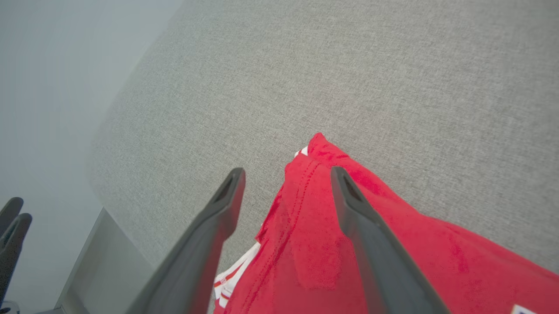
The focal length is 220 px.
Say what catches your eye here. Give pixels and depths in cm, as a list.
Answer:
- garment (305, 261): 15.0 cm

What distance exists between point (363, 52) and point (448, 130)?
4.18 inches

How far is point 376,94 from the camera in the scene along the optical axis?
0.625 feet

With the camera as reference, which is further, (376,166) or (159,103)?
(159,103)

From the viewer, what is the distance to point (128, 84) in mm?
382

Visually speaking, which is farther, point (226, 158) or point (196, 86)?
point (196, 86)

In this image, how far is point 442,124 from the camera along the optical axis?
0.535ft

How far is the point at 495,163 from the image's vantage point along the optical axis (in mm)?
143

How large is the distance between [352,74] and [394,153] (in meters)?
0.088

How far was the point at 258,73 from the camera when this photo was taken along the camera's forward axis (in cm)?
25.2

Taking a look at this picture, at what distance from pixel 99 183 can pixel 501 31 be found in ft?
1.699

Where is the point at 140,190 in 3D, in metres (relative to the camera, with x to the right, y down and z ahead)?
(-0.181, 0.047, 0.281)

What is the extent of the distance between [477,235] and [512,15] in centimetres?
19.4

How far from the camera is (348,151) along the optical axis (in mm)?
183

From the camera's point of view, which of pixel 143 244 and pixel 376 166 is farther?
pixel 143 244

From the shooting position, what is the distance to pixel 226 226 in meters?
0.082

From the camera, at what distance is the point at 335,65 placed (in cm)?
21.6

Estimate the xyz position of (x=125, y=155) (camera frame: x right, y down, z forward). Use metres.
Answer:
(-0.224, 0.001, 0.312)
